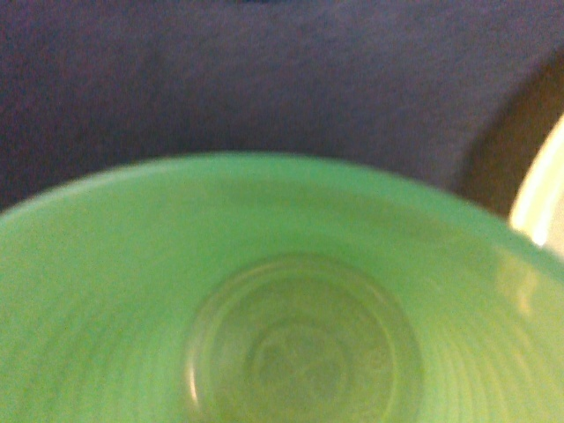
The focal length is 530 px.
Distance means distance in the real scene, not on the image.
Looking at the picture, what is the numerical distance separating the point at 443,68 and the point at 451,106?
0.012 meters

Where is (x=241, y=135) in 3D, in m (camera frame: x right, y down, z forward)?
(-0.013, -0.025, 0.170)

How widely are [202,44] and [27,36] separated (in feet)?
0.181

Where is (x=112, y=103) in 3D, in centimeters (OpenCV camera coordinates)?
(-5.4, -3.4, 17.0)

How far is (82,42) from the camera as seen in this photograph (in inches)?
6.69

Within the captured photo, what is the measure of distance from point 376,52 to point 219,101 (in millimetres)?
52

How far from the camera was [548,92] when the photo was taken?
168 millimetres

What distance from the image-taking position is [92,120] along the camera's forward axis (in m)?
0.170

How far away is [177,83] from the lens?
17.0cm

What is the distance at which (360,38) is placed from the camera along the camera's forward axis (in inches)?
6.66

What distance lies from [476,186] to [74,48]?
0.437ft

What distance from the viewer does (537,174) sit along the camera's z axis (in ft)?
0.503

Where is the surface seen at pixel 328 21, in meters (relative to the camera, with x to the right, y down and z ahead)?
(0.014, -0.060, 0.169)

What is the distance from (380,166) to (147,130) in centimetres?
7.5

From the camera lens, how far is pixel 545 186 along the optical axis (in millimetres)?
154

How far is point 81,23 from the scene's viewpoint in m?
0.170

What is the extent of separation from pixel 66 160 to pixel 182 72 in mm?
46

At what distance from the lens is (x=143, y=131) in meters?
0.170
